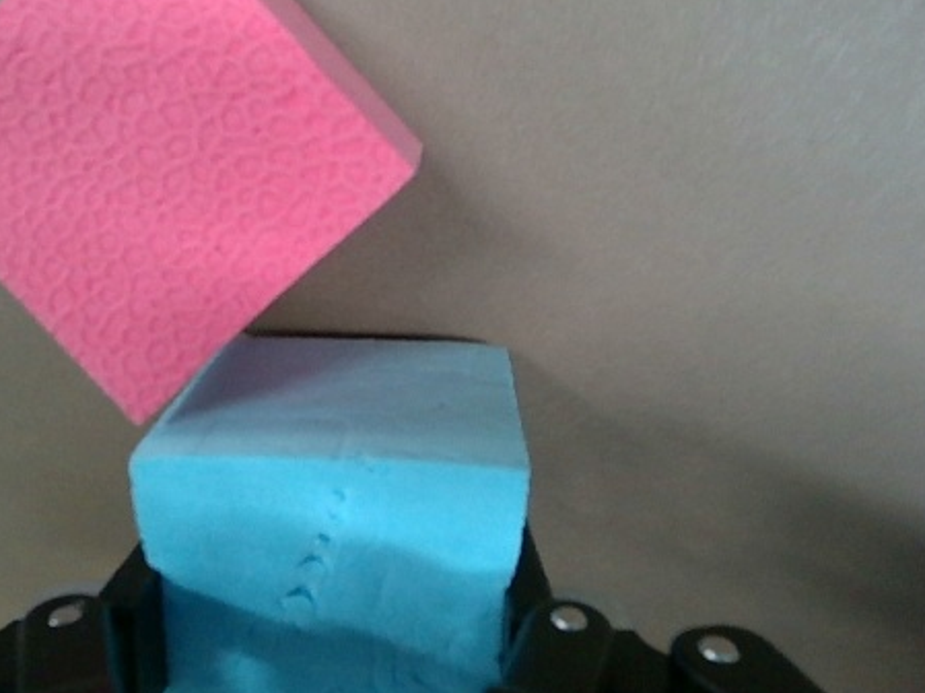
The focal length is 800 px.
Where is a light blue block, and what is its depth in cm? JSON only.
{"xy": [330, 489], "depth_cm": 11.9}
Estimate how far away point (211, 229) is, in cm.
11.7
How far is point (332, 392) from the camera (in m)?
0.142
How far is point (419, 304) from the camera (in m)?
0.177
